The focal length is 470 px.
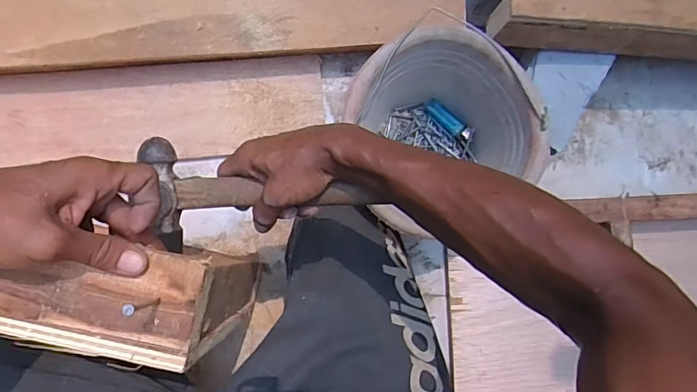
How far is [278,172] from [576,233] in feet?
0.735

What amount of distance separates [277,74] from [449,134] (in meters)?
0.285

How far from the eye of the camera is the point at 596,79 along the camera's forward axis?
2.188ft

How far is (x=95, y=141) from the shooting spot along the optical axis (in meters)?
0.725

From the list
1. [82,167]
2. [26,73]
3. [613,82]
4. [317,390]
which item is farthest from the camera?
[613,82]

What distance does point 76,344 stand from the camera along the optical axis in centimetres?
30.4

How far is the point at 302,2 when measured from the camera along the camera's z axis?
0.675 meters

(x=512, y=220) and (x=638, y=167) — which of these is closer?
(x=512, y=220)

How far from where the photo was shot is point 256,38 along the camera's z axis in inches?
26.82

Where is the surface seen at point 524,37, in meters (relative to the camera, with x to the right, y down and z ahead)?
(0.233, -0.211, 0.628)

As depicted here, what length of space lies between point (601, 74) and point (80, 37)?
73.7 centimetres

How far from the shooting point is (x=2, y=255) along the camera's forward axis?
0.264 m

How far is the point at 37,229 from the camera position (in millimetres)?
265

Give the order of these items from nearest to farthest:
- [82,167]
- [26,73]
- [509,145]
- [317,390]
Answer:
[82,167]
[317,390]
[509,145]
[26,73]

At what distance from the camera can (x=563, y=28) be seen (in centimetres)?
61.1

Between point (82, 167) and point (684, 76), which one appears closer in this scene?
point (82, 167)

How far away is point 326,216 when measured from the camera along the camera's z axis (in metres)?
0.606

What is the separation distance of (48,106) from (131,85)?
0.129m

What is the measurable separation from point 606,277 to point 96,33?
2.282ft

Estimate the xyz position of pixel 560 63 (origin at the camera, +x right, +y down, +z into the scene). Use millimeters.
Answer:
(300, -188, 669)

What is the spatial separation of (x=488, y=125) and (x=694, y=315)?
1.465 feet

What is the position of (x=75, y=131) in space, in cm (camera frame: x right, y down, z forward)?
(-42.3, -9.9, 73.2)

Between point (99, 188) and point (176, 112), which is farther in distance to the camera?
point (176, 112)
